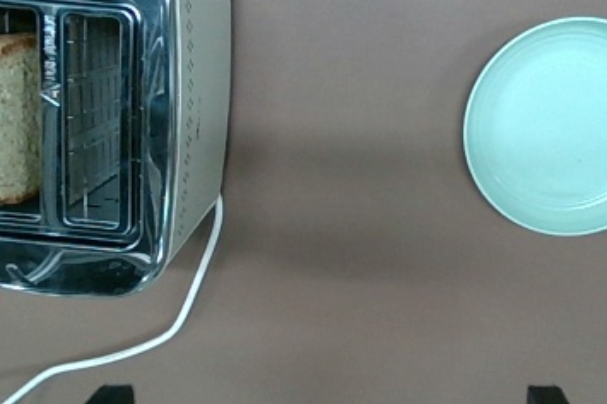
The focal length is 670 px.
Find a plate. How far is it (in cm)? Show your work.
Pixel: (573, 124)
Edges: (574, 17), (574, 235)
Span in the image = 235 − 17 = 218 px
Real span ≈ 20.0 cm
Depth = focal length × real span ÷ span in the image = 670 × 20.0 ÷ 218 = 61.5 cm
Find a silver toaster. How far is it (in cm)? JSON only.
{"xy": [125, 7], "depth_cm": 40.8}
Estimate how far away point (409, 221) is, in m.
0.63
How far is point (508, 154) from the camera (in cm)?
61.2
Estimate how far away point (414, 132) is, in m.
0.61
